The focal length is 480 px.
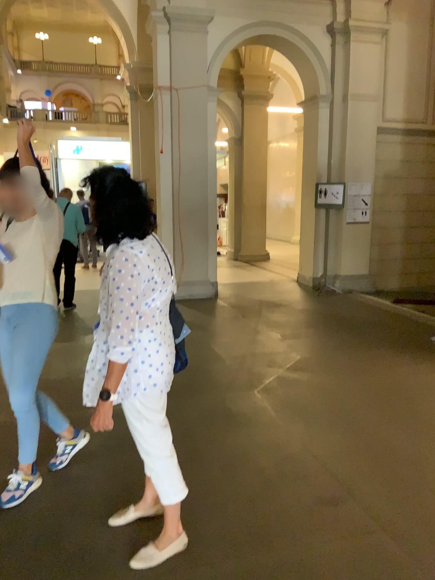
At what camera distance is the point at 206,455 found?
289 cm

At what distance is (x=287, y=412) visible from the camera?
3461mm

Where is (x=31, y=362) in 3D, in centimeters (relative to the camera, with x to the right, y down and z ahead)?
(-93, 37, 240)

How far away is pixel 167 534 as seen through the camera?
2.06 metres

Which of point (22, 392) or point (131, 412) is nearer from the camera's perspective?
point (131, 412)

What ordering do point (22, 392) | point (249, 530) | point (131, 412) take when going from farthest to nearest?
point (22, 392) → point (249, 530) → point (131, 412)

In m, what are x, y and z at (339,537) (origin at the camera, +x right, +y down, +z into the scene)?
(0.54, 1.11, 2.16)

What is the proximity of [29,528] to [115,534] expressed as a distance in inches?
16.4

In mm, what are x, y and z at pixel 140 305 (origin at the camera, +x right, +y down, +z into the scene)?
(-292, 66, 1812)

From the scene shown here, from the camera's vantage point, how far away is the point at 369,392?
12.5ft

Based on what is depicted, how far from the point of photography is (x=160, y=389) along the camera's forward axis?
1.95 metres

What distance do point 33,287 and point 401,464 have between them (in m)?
2.23

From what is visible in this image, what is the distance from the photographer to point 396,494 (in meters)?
2.49

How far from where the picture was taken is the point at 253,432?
10.4 ft

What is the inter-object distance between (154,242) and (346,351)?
3.40 meters

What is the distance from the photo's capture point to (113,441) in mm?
3092

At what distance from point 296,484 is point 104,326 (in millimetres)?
1454

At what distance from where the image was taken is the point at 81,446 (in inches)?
116

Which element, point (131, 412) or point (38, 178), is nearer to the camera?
point (131, 412)

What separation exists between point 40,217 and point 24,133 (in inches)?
15.2

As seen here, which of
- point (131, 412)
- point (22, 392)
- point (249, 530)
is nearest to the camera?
point (131, 412)

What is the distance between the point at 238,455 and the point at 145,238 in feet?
5.32

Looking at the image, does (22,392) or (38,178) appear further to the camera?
(22,392)
